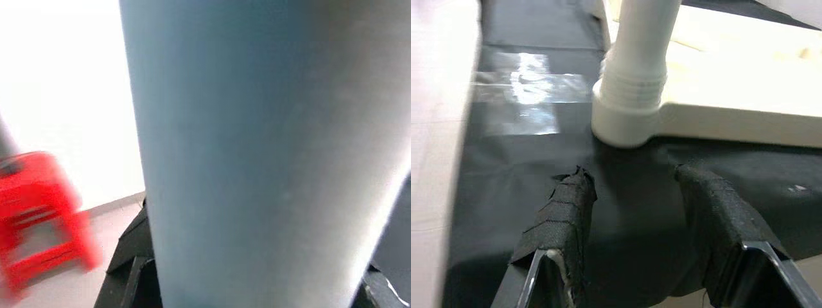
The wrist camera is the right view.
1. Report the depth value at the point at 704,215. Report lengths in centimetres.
7.7
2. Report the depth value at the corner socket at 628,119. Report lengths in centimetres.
18.7
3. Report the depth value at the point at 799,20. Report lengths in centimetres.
78.4
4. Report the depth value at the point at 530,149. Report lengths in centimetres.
19.0
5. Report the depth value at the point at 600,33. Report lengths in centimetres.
38.3
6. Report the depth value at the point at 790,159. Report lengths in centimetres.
23.5
